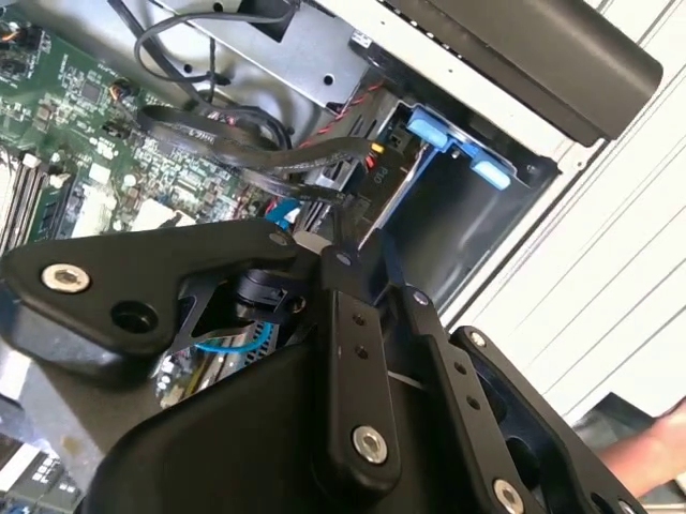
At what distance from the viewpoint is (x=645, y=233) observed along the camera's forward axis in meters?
0.350

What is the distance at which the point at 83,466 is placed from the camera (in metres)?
0.062

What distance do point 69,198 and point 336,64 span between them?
9.57 inches

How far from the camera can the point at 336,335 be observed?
8.5 cm

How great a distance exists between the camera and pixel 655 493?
67.1cm

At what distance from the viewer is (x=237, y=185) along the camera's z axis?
0.319 m

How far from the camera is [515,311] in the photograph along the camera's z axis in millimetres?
385

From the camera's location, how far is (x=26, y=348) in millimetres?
65

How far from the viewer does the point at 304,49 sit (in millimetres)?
207

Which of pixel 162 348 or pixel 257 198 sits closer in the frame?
pixel 162 348

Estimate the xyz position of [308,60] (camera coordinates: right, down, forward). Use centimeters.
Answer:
(-1.7, -9.7, 21.0)

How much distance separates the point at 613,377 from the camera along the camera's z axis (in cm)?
42.1

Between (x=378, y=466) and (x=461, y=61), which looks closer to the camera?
(x=378, y=466)

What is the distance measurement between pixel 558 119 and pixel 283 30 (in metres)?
0.133

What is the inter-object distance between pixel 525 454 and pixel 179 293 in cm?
8.3

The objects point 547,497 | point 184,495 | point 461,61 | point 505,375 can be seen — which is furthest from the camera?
point 461,61

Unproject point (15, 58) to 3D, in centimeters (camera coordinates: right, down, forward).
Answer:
(-22.2, -13.4, 28.6)

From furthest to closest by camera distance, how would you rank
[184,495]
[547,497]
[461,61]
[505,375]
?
[461,61] → [505,375] → [547,497] → [184,495]

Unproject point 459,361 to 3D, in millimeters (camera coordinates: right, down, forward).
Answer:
(27, 24, 97)

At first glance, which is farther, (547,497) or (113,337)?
(547,497)

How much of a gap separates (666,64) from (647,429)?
0.536 metres

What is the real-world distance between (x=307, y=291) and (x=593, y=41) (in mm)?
130
